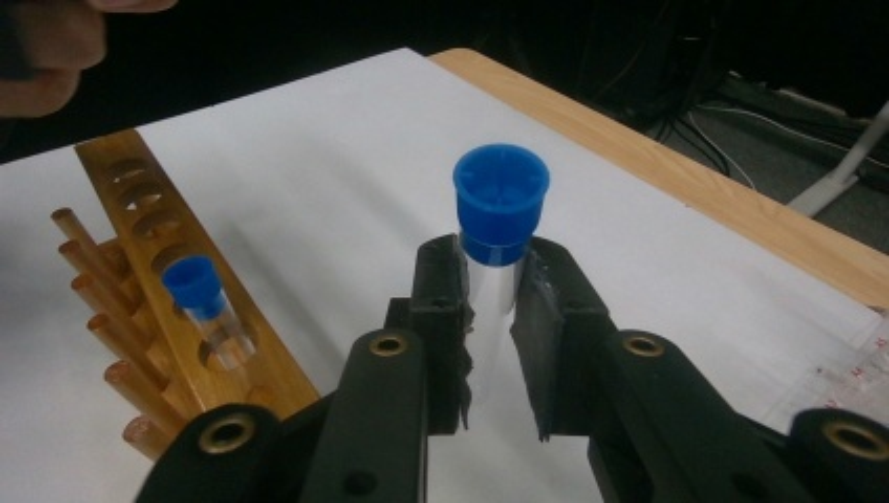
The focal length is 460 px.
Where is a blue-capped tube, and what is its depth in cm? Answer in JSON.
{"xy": [189, 277], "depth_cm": 15.3}
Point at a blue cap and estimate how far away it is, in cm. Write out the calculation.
Pixel: (502, 175)
Edges: (458, 205), (541, 205)
Size in the image = 541 - 458 = 83 px
Real size: about 1.2 cm
Distance from the camera = focal length * real size / size in the image = 460 * 1.2 / 83 = 6.7 cm
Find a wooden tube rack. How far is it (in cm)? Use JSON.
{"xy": [204, 388], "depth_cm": 16.4}
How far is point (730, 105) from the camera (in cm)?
177.3
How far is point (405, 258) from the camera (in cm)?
32.7
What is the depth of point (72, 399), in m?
0.250
